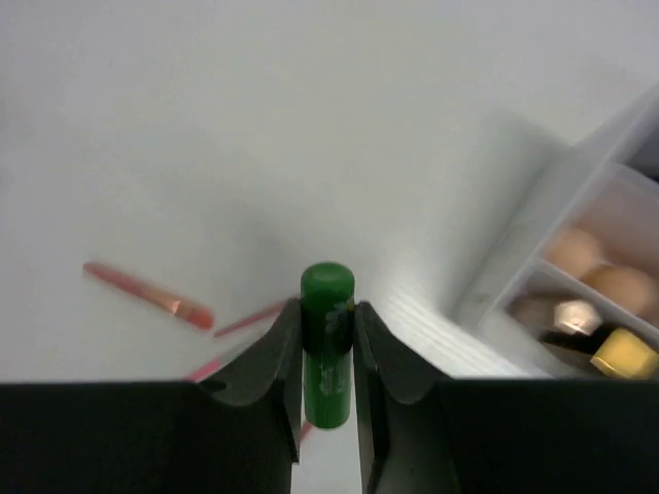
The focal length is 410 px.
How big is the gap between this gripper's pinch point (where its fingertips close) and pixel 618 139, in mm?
164

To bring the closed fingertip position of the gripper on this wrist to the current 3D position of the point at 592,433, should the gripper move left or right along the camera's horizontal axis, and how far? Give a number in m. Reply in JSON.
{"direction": "right", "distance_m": 0.023}

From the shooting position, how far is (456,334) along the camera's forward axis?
0.296m

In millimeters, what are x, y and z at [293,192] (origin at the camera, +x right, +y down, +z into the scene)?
(-33, -46, 316)

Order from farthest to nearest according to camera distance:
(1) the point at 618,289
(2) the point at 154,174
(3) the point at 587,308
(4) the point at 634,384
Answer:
(2) the point at 154,174
(1) the point at 618,289
(3) the point at 587,308
(4) the point at 634,384

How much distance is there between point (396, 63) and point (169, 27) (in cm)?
19.5

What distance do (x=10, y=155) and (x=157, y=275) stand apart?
165 millimetres

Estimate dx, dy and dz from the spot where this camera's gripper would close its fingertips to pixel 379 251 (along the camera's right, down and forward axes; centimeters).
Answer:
(3.5, -2.2, 15.8)

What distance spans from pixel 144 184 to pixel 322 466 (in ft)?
0.839

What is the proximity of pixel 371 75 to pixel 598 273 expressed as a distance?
221 millimetres

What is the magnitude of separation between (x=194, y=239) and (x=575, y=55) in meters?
0.334

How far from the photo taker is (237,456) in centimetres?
4.6

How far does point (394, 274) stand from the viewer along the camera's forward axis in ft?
0.997

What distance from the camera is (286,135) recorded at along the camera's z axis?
0.323 meters

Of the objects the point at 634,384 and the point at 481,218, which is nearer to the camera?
the point at 634,384

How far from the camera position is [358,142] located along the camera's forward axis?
1.046ft

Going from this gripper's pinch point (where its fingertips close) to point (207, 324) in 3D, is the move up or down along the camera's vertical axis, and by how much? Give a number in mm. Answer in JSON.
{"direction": "down", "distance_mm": 33}

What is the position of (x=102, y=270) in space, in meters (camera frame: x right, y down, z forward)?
(-0.184, 0.014, 0.316)

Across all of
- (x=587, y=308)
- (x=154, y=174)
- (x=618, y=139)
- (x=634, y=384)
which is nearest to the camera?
(x=634, y=384)

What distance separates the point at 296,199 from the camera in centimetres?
31.5

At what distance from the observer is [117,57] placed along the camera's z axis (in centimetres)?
34.0

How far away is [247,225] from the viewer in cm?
31.5

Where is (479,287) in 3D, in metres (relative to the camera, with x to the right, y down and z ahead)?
(0.096, 0.024, 0.272)

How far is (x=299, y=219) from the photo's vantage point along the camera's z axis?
31.3cm

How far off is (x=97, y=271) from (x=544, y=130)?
36.6 centimetres

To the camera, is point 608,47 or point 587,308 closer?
point 587,308
